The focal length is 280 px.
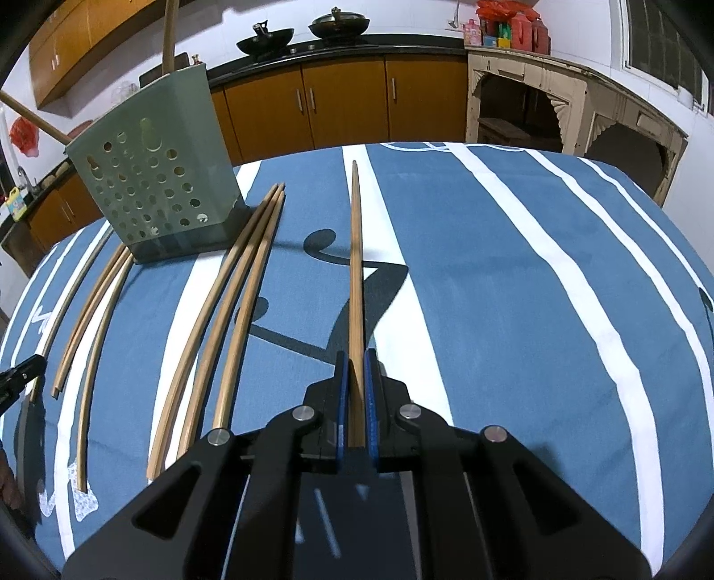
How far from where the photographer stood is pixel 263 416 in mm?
117

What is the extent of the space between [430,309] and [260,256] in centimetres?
12.1

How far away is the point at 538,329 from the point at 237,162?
4.953 feet

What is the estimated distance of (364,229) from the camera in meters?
0.202

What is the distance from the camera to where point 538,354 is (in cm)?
12.3

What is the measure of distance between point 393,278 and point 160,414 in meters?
0.164

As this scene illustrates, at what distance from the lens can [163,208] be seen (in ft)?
0.557

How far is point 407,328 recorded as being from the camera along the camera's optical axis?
0.472ft

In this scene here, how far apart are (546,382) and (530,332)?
0.031 meters

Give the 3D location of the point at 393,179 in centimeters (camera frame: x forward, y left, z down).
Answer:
(25.1, -3.6, -10.7)

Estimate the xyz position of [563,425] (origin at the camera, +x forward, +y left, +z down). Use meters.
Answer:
(0.095, -0.102, 0.068)

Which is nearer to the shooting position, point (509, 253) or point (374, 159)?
point (509, 253)

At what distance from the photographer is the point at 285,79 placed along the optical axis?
958 millimetres

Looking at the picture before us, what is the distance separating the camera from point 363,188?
0.243 metres

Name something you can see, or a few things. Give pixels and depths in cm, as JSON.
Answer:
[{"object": "wooden side table", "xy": [558, 107], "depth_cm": 49.1}]

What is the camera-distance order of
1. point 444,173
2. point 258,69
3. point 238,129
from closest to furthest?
point 444,173 → point 258,69 → point 238,129

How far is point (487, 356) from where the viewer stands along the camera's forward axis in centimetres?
12.8

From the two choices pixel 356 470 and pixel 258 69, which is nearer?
pixel 356 470
